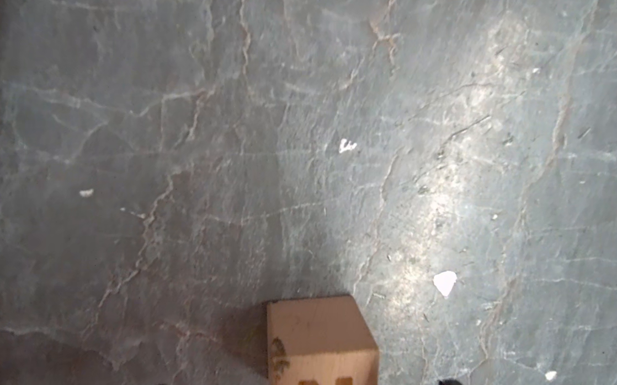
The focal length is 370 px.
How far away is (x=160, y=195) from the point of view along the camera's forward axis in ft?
0.372

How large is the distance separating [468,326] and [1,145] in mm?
162

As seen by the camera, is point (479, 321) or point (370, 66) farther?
point (479, 321)

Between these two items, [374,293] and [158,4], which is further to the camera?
[374,293]

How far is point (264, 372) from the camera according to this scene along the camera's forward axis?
131 millimetres

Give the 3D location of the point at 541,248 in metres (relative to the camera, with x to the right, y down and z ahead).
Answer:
(0.085, 0.019, 0.136)

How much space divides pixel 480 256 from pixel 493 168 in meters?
0.030

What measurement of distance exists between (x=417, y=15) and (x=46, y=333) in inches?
5.85

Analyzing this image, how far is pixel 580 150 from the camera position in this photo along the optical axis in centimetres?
13.0

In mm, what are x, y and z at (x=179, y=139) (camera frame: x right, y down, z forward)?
(-38, -15, 111)

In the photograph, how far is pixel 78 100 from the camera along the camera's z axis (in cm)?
10.5

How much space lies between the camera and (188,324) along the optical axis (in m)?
0.124

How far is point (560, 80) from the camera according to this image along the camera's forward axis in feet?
0.406

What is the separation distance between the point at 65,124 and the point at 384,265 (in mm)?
107

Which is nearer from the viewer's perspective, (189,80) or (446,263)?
(189,80)

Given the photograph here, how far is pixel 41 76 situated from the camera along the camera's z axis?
10.2cm

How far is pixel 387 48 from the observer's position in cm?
11.4

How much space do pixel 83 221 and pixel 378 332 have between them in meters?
0.104

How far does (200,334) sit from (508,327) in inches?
4.47

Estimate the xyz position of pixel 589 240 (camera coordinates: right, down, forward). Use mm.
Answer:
(104, 17, 138)

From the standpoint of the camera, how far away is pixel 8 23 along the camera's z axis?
0.099m
